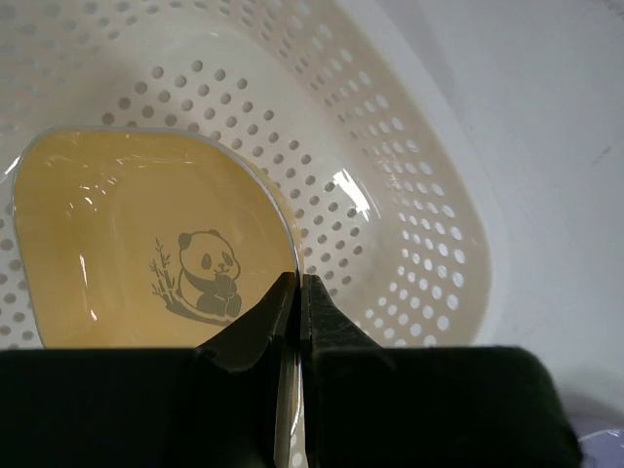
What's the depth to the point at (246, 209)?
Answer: 0.212 m
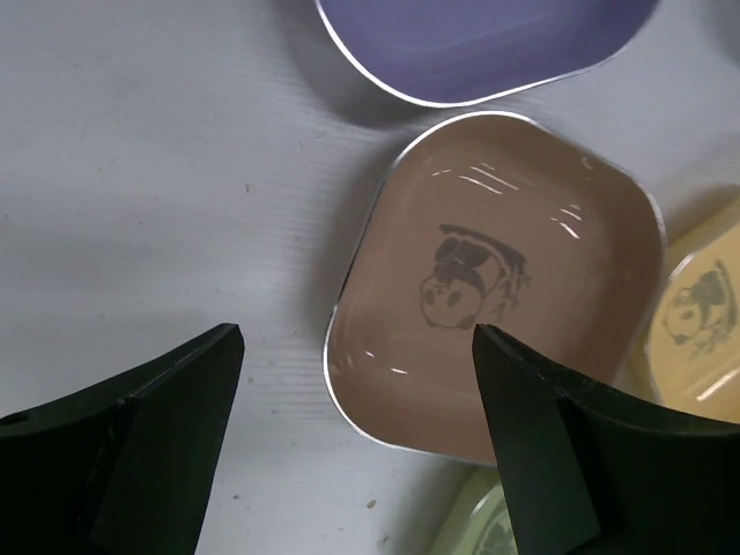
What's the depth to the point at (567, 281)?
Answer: 0.227 m
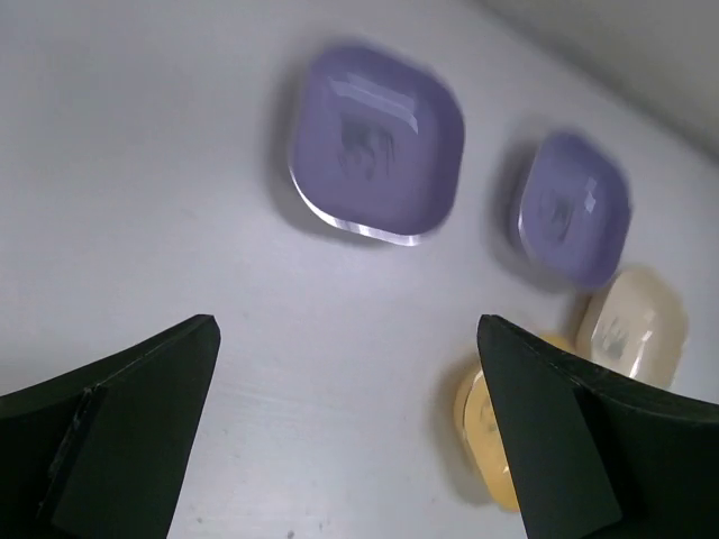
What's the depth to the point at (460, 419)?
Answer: 0.389 m
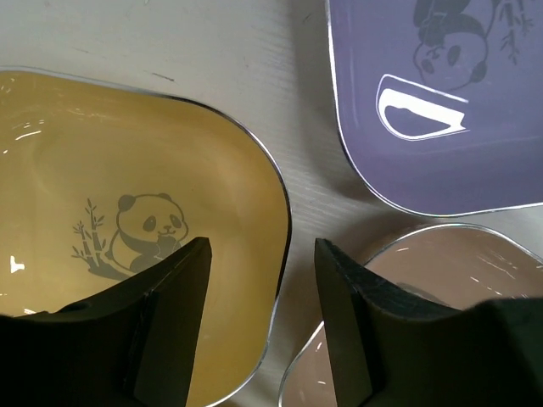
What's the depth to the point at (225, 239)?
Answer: 0.166 m
